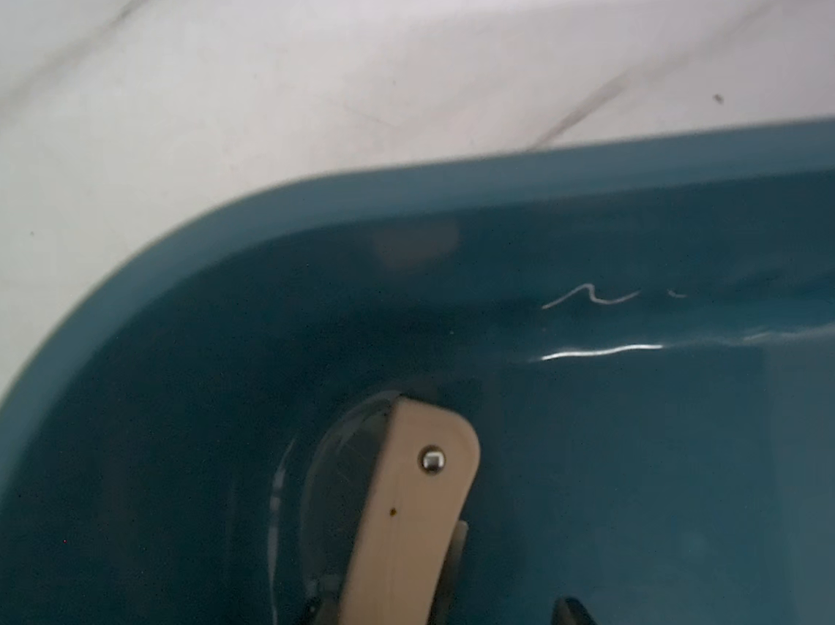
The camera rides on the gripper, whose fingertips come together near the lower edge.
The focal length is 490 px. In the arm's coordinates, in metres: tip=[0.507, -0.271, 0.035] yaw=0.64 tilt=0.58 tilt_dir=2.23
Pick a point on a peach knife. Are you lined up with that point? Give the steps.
Peach knife: pixel (413, 509)
Spot straight below the gripper: (433, 620)
Error right in the image ≈ -0.004 m
Error up in the image ≈ 0.020 m
Image right, in the arm's axes = (cos(yaw), sin(yaw)) = (cos(0.64), sin(0.64)) = (0.802, 0.597)
Image up, in the arm's axes = (-sin(yaw), cos(yaw)) = (-0.597, 0.802)
Move = error right × image right + error up × image up = -0.004 × (0.802, 0.597) + 0.020 × (-0.597, 0.802) = (-0.015, 0.014) m
New position = tip + move = (0.507, -0.271) + (-0.015, 0.014) = (0.492, -0.257) m
Distance to move = √((-0.015)² + 0.014²) = 0.021 m
Lined up (within 0.02 m)? 0.021 ≥ 0.02, so no
